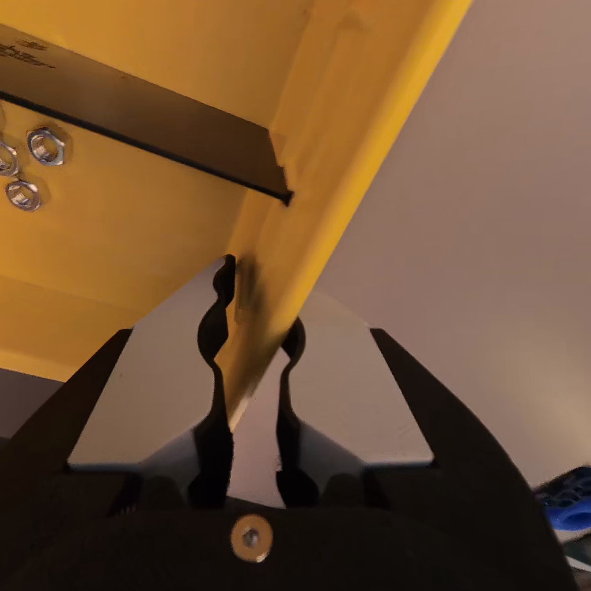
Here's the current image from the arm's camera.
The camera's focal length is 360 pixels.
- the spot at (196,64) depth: 5.5 in.
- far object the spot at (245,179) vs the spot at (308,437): The spot at (245,179).
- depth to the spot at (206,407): 2.8 in.
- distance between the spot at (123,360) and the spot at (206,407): 1.0 in.
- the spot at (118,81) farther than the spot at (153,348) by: 1.6 in.
